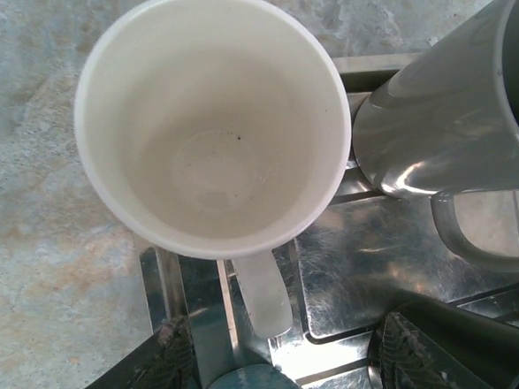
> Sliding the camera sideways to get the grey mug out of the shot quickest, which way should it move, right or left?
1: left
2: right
1
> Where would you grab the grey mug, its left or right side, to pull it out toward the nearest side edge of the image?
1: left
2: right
2
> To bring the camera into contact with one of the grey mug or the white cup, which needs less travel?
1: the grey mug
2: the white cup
1
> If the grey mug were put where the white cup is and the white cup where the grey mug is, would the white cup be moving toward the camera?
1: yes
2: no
1
